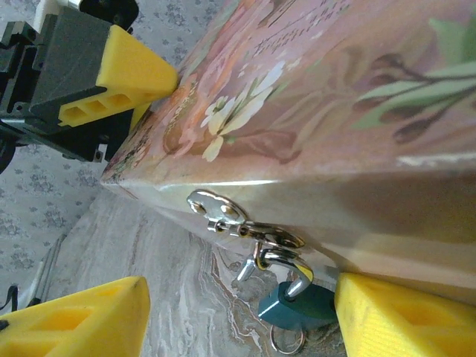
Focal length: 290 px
Operator: What's the vertical misalignment between the gripper heading and the teal padlock at pixel (297, 303), seen in the wrist cam? Report lengths in inches.
Robot: 0.5 in down
Operator: What's the vertical misalignment between the gripper heading and the silver hasp at pixel (223, 212), seen in the wrist cam? Report lengths in inches.
Robot: 1.3 in up
Operator: How much does the wrist need to advance for the fingertips to be even with the teal padlock at pixel (297, 303)? Report lengths in inches.
Robot: 0.2 in
Operator: Sideways adjustment for the teal padlock at pixel (297, 303)? Report lengths in inches.
Robot: 0.8 in right
Operator: What's the depth of the silver hasp at pixel (223, 212) in this frame? Report lengths in inches.
Robot: 2.9 in
